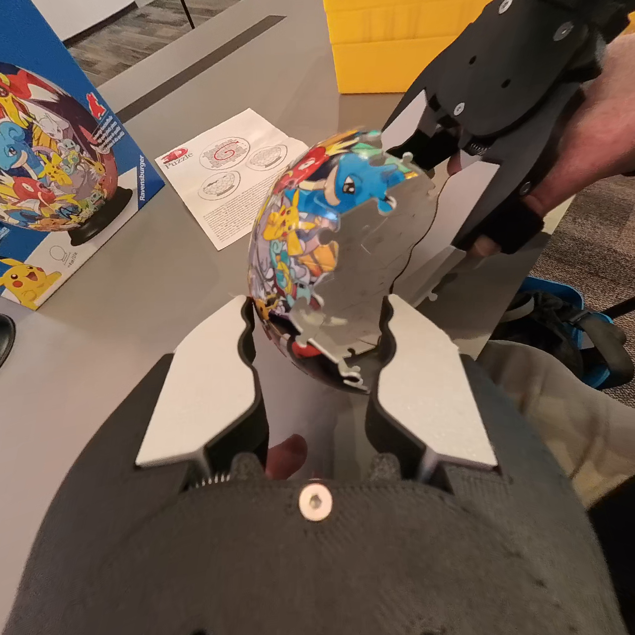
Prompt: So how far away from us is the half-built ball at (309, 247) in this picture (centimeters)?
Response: 9.9 centimeters

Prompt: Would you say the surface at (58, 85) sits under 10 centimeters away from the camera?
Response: no

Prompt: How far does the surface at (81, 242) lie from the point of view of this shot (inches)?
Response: 10.6 inches

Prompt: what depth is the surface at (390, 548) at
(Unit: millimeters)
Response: 43 millimeters

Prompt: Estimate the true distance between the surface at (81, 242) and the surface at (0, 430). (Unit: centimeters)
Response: 17.6 centimeters

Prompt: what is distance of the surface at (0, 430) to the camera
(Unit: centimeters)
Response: 20.6 centimeters

